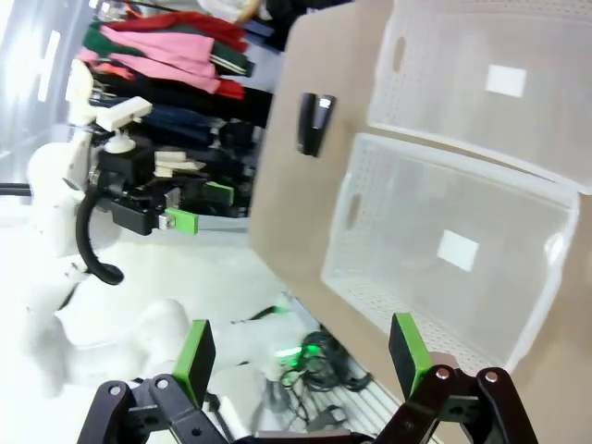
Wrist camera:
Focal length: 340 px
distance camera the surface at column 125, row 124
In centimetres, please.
35.1 cm
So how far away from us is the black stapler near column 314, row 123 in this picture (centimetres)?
60.0 cm
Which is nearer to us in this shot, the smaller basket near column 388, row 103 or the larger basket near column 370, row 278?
The smaller basket
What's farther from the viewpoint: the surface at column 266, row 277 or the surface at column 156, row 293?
The surface at column 266, row 277
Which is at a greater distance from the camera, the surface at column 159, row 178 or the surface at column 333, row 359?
The surface at column 333, row 359
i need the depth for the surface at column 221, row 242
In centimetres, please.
198.9 cm
